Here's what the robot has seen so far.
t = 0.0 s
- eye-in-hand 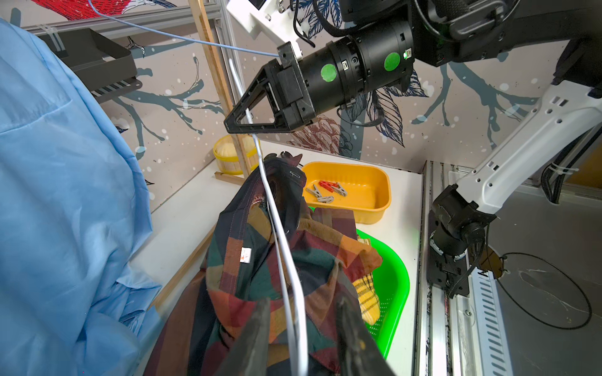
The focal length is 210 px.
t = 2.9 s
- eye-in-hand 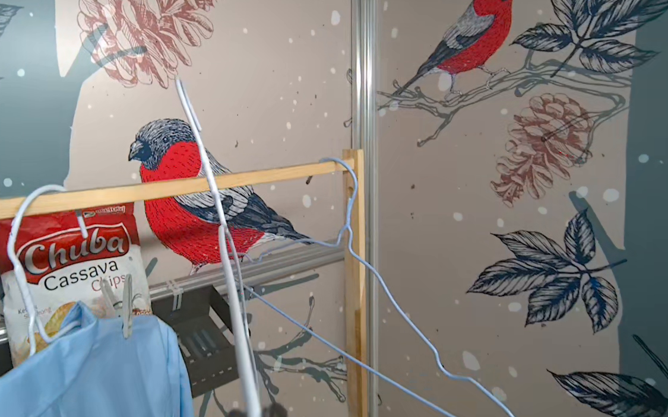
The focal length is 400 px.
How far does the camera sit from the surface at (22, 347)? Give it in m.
0.386
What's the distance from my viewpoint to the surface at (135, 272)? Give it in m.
0.484
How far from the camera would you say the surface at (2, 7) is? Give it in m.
0.408
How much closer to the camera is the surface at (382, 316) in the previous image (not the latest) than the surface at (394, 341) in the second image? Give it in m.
0.599
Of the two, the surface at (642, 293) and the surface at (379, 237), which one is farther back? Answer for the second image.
surface at (379, 237)
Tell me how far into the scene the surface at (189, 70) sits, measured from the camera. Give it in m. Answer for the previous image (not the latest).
0.704
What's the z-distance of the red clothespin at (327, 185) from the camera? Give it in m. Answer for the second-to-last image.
0.641
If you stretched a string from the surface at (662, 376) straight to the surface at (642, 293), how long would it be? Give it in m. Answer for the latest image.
0.103
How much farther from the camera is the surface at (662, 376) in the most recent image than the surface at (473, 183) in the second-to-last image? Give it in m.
0.268
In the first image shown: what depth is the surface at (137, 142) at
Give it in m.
0.608
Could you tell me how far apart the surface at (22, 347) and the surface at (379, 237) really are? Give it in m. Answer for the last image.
0.686
